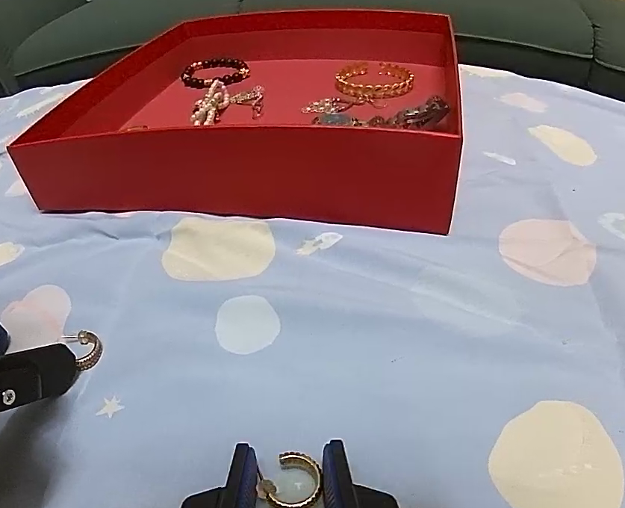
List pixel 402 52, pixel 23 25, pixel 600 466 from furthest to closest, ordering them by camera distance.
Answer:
pixel 23 25 > pixel 402 52 > pixel 600 466

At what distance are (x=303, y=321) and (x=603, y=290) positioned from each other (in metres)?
0.129

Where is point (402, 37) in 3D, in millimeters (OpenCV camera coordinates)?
(76, -185, 354)

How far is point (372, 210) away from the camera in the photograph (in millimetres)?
198

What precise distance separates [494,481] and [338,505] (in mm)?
60

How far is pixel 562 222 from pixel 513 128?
0.099m

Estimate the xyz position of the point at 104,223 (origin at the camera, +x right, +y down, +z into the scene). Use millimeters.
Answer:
(-108, -19, 225)

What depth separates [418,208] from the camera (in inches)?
7.49

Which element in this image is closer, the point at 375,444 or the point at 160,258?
the point at 375,444

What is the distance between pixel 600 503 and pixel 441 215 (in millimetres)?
128

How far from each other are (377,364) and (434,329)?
2.6 cm

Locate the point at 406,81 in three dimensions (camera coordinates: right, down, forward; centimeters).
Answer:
(7.0, -13.2, 32.5)

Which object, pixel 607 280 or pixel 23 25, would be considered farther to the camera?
pixel 23 25

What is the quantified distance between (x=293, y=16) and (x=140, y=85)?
14.1 centimetres

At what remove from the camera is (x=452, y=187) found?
0.588ft

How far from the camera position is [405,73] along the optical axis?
0.333 meters

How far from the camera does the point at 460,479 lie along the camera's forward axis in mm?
118

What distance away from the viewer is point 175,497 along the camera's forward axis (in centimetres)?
11.9

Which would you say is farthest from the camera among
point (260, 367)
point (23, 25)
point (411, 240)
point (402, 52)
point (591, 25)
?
point (23, 25)

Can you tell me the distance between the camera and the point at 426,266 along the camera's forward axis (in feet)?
0.602

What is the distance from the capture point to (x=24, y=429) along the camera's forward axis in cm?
13.8

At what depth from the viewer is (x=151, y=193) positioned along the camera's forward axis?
22.1cm

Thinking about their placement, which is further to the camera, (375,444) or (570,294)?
(570,294)
